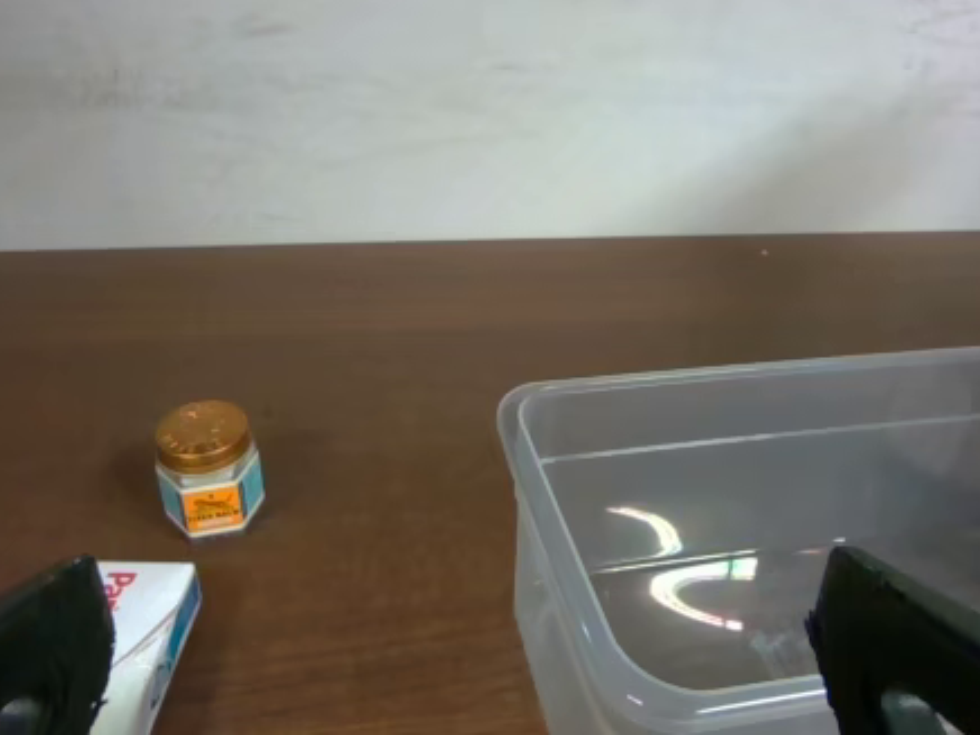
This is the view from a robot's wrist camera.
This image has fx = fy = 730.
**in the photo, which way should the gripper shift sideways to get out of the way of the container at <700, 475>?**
left

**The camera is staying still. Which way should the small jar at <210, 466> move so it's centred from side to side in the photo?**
right

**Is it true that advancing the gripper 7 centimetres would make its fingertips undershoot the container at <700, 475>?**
yes

